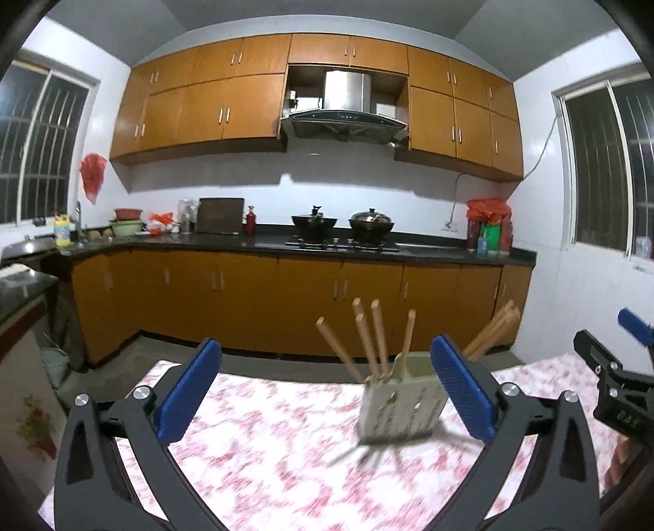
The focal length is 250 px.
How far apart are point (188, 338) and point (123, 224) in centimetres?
115.1

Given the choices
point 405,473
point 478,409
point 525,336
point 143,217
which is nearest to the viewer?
point 478,409

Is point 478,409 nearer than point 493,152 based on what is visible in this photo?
Yes

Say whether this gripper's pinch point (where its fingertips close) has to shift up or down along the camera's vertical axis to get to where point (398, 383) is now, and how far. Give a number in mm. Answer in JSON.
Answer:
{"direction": "down", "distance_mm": 117}

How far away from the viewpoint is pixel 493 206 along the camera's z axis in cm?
182.5

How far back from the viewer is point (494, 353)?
167.2 cm

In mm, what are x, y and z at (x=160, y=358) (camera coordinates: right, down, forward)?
(-1139, 641, 1379)

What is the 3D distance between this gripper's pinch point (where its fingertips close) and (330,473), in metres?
0.293

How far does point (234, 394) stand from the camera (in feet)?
1.375

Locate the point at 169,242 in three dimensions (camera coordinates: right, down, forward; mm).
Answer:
(-1074, -161, 1490)

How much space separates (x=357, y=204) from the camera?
6.498 ft

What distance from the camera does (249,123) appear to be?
1.490 m

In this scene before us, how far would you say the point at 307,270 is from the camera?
4.883ft

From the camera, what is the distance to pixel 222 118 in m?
1.472

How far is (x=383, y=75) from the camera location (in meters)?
1.476

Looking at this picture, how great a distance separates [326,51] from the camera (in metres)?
1.383

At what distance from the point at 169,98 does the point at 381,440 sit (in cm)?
237.7

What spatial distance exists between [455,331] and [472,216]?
1.006 meters

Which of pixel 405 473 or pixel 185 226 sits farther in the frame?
pixel 185 226

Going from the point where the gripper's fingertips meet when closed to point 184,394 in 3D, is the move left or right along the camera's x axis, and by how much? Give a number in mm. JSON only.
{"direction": "left", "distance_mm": 52}

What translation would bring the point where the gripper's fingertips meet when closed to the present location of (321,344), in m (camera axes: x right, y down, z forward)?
(-0.028, 0.482, 1.456)

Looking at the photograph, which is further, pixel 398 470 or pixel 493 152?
pixel 493 152

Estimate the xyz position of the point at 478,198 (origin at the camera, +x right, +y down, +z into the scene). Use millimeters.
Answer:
(1415, -625, 1984)

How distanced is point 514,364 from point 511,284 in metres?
0.659

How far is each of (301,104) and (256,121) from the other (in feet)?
1.784

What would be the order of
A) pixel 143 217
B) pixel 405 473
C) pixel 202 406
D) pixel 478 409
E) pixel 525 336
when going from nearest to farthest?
pixel 478 409 < pixel 405 473 < pixel 202 406 < pixel 525 336 < pixel 143 217

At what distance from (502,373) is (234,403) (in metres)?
0.640
